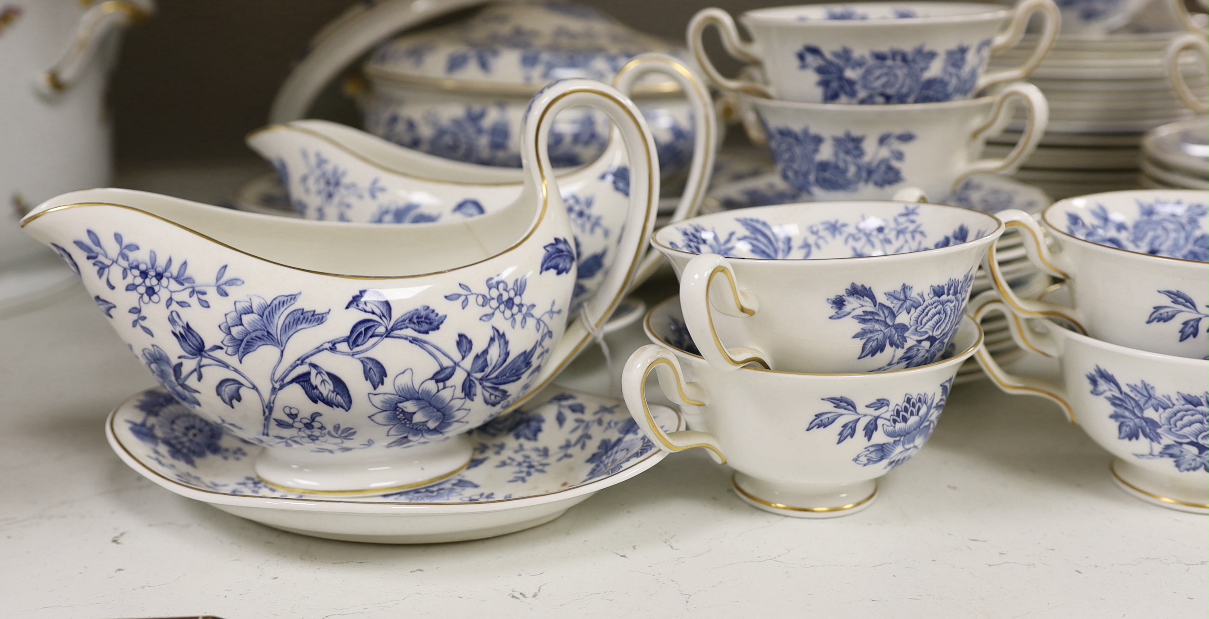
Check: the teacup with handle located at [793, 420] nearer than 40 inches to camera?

yes

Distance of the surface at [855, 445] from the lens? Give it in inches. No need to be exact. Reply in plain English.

Maybe 20 inches.

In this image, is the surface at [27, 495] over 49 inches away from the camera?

no

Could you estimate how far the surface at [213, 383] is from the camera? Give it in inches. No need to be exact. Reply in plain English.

It's 20 inches away.

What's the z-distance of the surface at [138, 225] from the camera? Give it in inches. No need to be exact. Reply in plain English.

Somewhere near 19 inches.

